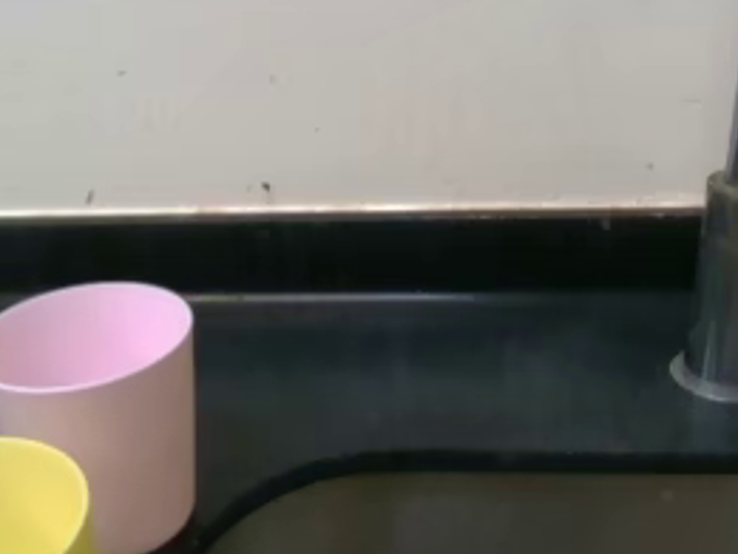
Along the camera's viewing axis, point [671, 404] is forty-one centimetres out.
For point [313, 69] versus point [234, 515], closer to the camera is point [234, 515].
Ranking point [617, 421] and point [597, 259] by depth, the farther comes out as point [597, 259].
The Euclidean distance from point [421, 490] to point [671, 404] measures twelve centimetres.
From the look of it, point [262, 438] is forty-one centimetres from the camera.
The distance separating point [617, 421] and point [597, 259] is roughly twelve centimetres.
